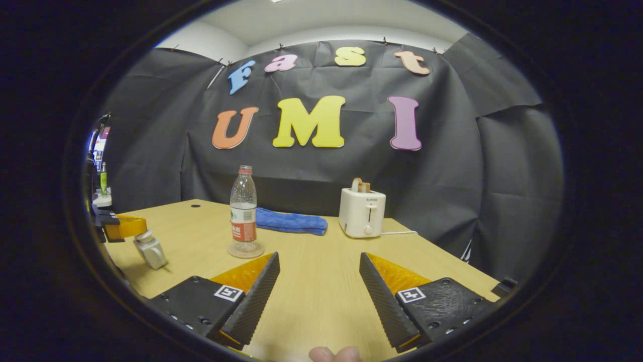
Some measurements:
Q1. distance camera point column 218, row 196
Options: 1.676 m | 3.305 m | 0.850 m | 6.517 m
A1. 0.850 m

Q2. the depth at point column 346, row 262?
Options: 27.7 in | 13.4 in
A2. 13.4 in

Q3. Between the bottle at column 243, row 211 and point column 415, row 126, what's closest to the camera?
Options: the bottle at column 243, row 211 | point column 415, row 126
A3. the bottle at column 243, row 211

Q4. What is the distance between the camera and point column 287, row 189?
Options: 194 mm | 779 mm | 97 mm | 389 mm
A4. 779 mm

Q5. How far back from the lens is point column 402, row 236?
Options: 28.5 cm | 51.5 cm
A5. 51.5 cm

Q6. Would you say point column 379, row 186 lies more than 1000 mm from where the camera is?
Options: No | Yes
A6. No

